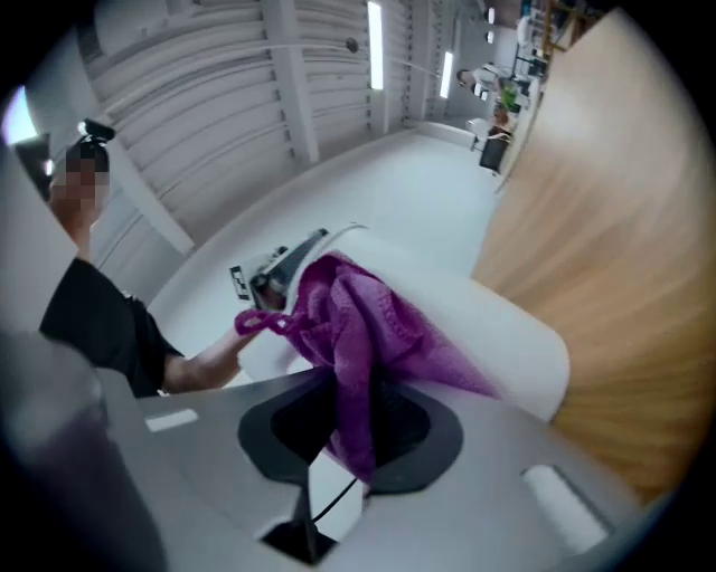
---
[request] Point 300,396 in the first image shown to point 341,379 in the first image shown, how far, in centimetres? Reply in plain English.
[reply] Approximately 2.7 cm.
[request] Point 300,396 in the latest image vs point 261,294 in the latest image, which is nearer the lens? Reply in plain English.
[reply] Point 300,396 in the latest image.
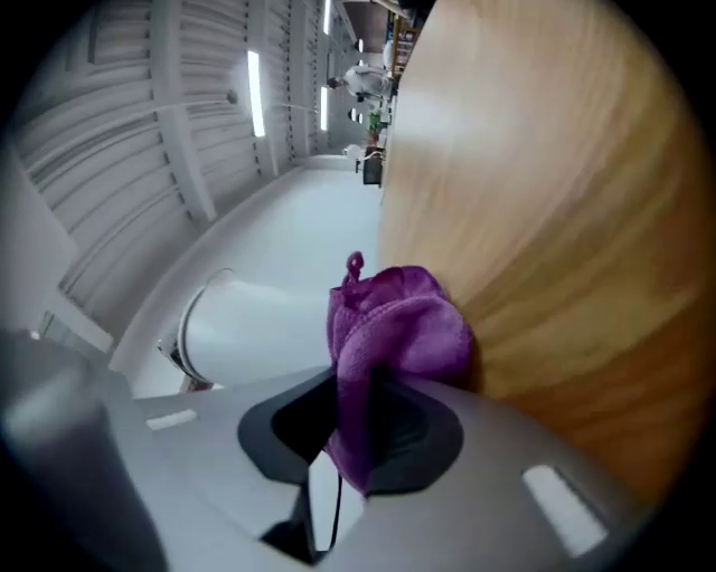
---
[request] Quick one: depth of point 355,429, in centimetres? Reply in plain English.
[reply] It's roughly 8.2 cm from the lens.
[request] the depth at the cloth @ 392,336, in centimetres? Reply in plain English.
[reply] Around 9.4 cm.
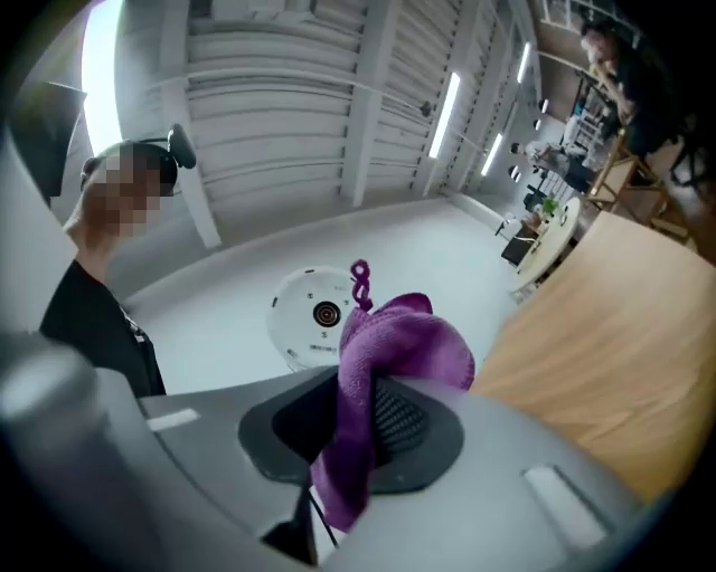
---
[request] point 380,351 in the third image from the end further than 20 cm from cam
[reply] No.
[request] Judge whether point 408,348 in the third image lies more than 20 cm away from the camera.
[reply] No.
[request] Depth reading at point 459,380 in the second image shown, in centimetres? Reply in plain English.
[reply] I'd say 9.0 cm.
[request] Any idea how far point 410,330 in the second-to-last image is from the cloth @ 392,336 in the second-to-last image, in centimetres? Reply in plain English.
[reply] They're about 1.3 cm apart.
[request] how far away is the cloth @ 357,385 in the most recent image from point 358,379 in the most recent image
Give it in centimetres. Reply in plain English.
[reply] They're about 0.4 cm apart.
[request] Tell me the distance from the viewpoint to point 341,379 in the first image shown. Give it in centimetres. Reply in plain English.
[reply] The camera is 8.4 cm from point 341,379 in the first image shown.
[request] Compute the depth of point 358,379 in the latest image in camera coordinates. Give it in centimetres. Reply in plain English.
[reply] I'd say 8.5 cm.
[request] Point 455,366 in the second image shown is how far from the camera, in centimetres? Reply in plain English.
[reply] About 9.0 cm from the camera.
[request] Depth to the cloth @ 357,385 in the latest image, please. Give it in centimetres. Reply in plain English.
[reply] About 8.4 cm.
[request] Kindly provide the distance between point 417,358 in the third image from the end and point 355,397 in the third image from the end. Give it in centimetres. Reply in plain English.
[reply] approx 4.5 cm
